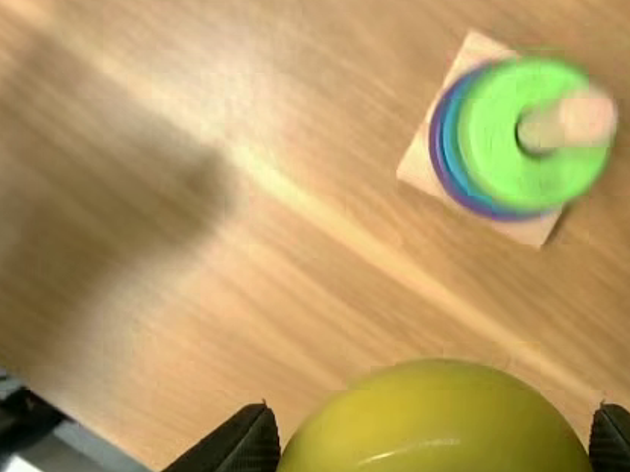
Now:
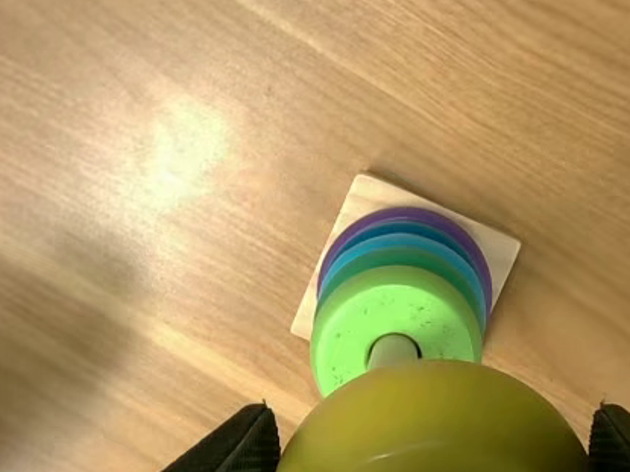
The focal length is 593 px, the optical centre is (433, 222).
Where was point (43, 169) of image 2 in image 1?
[177, 15]
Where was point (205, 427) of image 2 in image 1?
[303, 271]
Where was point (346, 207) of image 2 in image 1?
[458, 62]
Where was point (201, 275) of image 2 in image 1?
[313, 125]
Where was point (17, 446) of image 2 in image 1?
[129, 277]
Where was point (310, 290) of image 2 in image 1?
[419, 138]
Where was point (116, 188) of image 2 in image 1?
[242, 38]
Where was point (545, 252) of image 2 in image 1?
out of view
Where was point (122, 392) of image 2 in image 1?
[229, 232]
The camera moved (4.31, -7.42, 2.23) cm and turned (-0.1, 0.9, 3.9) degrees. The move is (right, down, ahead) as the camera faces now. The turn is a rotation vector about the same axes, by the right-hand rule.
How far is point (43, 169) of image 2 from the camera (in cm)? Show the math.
Match in image 1: (177, 15)
Lens distortion: too large to triangulate
Depth ≈ 28.3 cm
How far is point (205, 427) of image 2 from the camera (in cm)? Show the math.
Match in image 1: (303, 271)
Lens distortion: small
Corrected for the turn = (303, 271) rotated by (0.1, -0.9, -3.9) degrees = (297, 279)
Shift in y = 279 - 427 = -148 px
Pixels from centre = 279 - 222 = 57 px
Depth = (focal length × move down - pixels from centre × move ahead) / shift = (593 × (-7.42) - 57 × 2.23) / (-148) = (-4400.06 - 127.11) / (-148) = -4527.17 / (-148) = 30.6 cm
